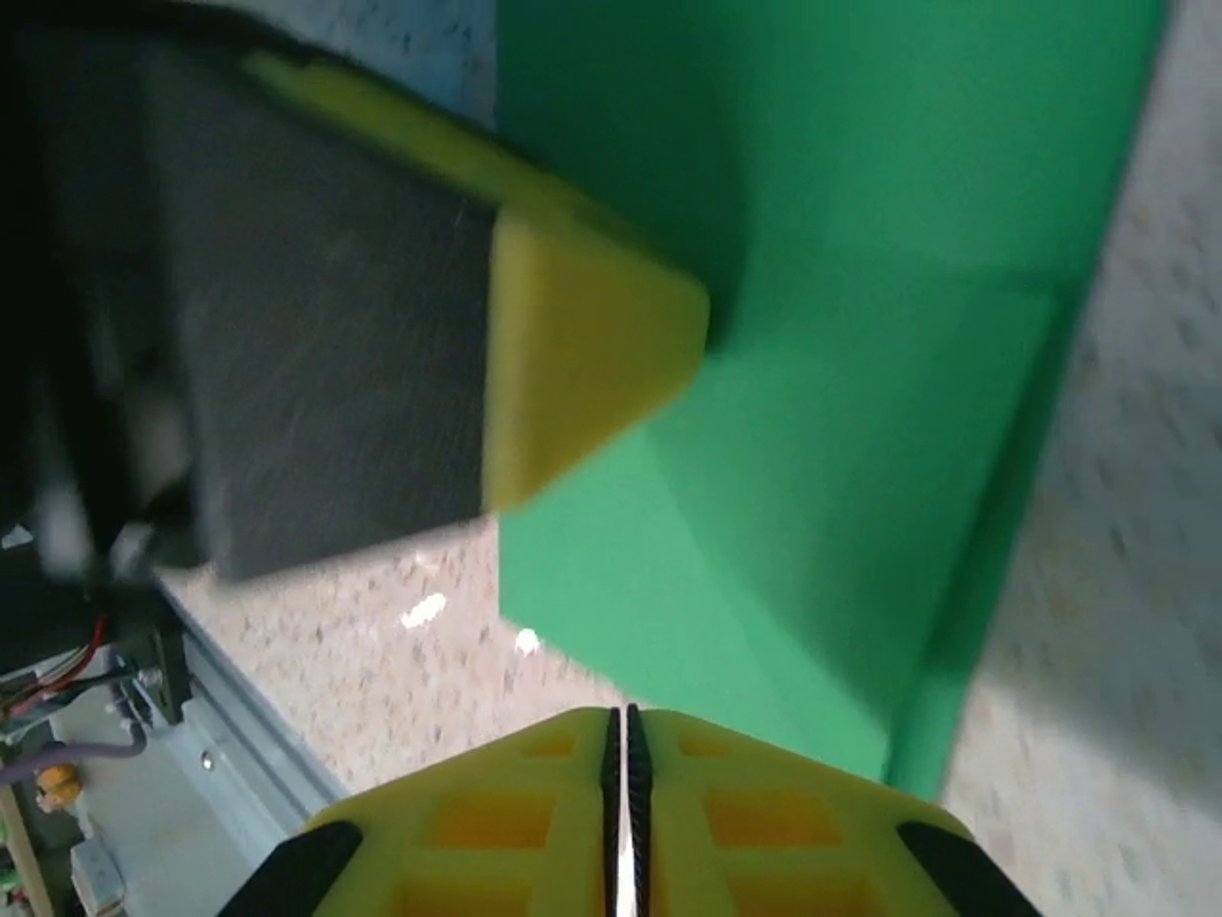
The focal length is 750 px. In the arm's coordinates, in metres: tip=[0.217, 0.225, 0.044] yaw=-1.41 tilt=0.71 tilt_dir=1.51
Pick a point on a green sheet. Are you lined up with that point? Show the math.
Green sheet: at (884, 176)
Going straight down, the gripper lands at: (774, 624)
Offset right in the image ≈ 0.012 m
Offset up in the image ≈ 0.067 m
Image right, in the arm's axes = (cos(yaw), sin(yaw)) = (cos(-1.41), sin(-1.41)) = (0.160, -0.987)
Image up, in the arm's axes = (-sin(yaw), cos(yaw)) = (0.987, 0.160)
Move = offset right × image right + offset up × image up = 0.012 × (0.160, -0.987) + 0.067 × (0.987, 0.160) = (0.068, -0.001) m
Goal = tip + move = (0.217, 0.225) + (0.068, -0.001) = (0.285, 0.224) m
Length of the move = √(0.068² + (-0.001)²) = 0.068 m
Lined up (within 0.02 m)? 0.068 ≥ 0.02, so no
